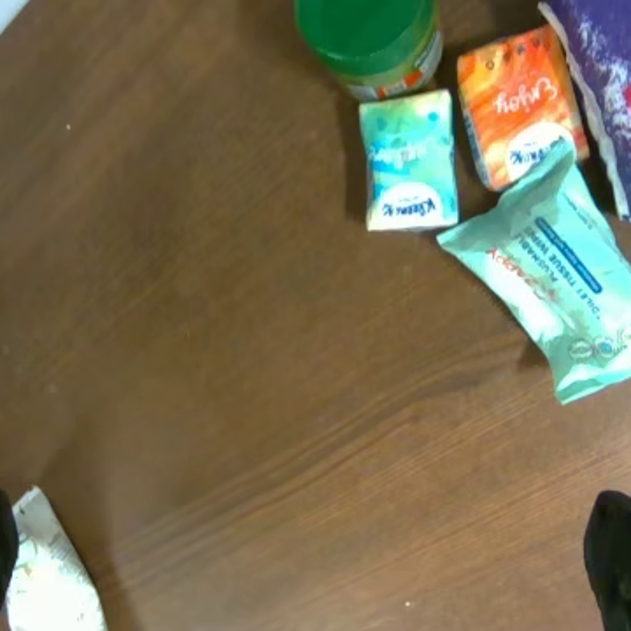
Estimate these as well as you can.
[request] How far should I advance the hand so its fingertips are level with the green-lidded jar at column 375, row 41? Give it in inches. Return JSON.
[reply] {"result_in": 9}
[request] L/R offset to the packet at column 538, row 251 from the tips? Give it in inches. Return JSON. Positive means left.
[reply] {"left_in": -5}
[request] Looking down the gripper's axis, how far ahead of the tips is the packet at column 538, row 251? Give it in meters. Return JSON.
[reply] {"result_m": 0.21}
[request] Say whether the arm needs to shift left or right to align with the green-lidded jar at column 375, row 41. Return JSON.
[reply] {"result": "right"}
